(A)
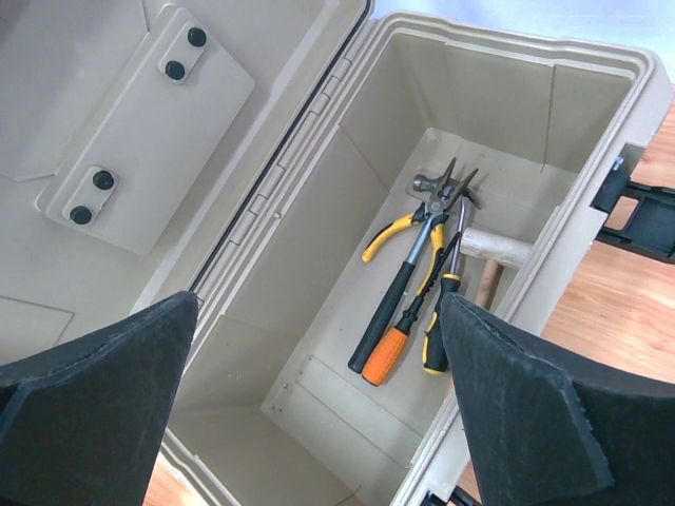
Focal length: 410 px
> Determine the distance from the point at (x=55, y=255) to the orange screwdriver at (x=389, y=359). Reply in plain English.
Straight-line distance, the point at (x=55, y=255) to the orange screwdriver at (x=389, y=359): 31.4 cm.
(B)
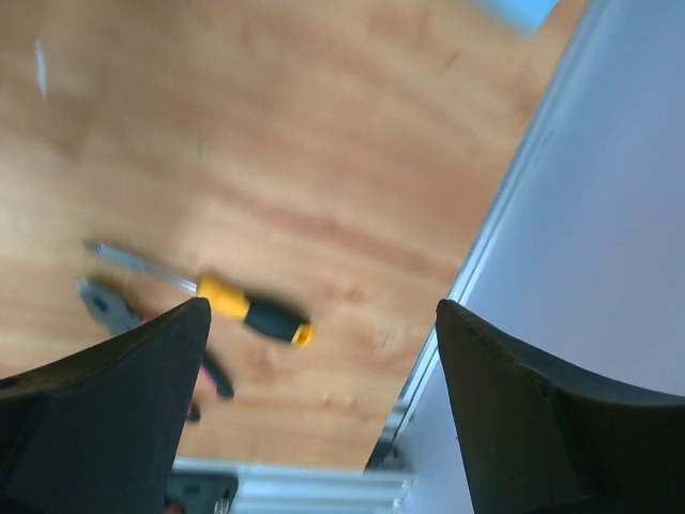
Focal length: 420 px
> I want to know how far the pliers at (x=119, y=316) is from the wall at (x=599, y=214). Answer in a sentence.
The estimated distance from the wall at (x=599, y=214) to the pliers at (x=119, y=316) is 41.8 cm.
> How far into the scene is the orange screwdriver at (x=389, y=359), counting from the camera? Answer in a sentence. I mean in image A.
The depth of the orange screwdriver at (x=389, y=359) is 43.1 cm.
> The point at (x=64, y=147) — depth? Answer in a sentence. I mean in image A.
Looking through the camera, the point at (x=64, y=147) is about 27.0 cm away.
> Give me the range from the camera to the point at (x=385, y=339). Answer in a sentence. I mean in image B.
From the lens, the point at (x=385, y=339) is about 42.5 cm away.
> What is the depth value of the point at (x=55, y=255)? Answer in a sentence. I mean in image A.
From where the picture was taken, the point at (x=55, y=255) is about 29.6 cm away.
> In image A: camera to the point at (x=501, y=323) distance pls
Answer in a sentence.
In camera coordinates, the point at (x=501, y=323) has a depth of 11.2 cm.
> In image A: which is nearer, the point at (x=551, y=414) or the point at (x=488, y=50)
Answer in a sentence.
Between the point at (x=551, y=414) and the point at (x=488, y=50), the one that comes first in depth is the point at (x=551, y=414).
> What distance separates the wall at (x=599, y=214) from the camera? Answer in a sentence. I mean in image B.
The camera is separated from the wall at (x=599, y=214) by 37.4 cm.
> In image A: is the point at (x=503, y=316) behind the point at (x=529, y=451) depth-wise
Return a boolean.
true
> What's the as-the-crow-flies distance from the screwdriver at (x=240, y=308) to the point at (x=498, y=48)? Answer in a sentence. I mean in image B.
Between the screwdriver at (x=240, y=308) and the point at (x=498, y=48), the distance is 31.4 cm.
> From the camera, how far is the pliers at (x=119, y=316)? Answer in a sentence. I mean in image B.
The camera is separated from the pliers at (x=119, y=316) by 31.9 cm.
